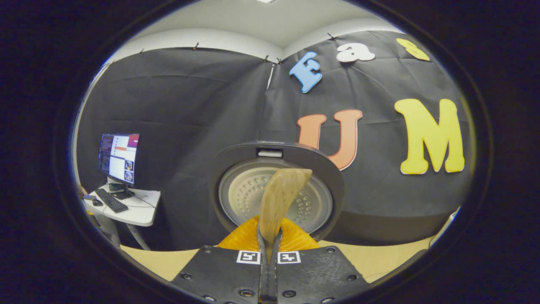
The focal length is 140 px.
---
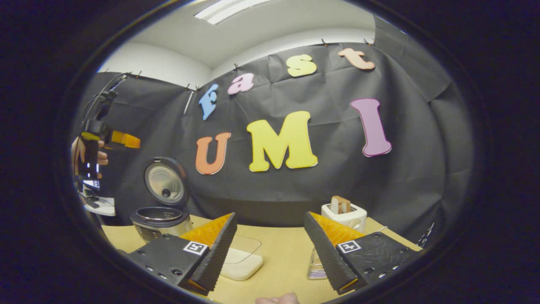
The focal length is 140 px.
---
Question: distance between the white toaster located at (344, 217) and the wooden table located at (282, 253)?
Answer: 261 millimetres

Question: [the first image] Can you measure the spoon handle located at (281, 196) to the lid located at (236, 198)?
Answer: 97 millimetres

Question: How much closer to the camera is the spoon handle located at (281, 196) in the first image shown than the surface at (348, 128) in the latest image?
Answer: 430 millimetres

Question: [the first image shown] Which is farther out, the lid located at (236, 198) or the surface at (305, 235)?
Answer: the lid located at (236, 198)

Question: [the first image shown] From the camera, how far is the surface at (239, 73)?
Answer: 855 millimetres

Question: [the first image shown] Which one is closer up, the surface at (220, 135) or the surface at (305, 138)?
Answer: the surface at (305, 138)

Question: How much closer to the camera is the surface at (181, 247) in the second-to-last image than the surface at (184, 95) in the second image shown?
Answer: 337 millimetres

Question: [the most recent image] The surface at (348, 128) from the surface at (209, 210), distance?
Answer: 979 millimetres

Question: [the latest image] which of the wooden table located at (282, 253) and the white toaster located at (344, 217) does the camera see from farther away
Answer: the wooden table

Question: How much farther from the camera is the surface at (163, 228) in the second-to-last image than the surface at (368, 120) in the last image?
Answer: 232 millimetres

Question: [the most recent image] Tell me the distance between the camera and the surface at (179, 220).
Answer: 354 millimetres

